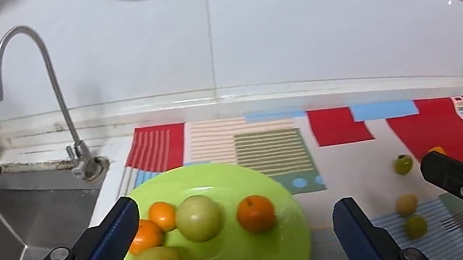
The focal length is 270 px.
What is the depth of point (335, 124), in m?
0.43
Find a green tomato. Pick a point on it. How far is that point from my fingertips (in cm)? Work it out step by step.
Where the fingertips would meet: at (235, 197), depth ≈ 13.1 cm
Green tomato: at (199, 215), depth ≈ 25.0 cm
Ahead = object depth − fingertip depth = 25.0 − 13.1 = 11.9 cm
Right of the fingertips ≈ -3.6 cm
Down from the fingertips ≈ 5.1 cm
Total distance = √(ahead² + right² + down²) = √(11.9² + (-3.6)² + 5.1²) = 13.4 cm
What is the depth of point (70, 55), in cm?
36.8
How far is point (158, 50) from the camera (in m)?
0.39
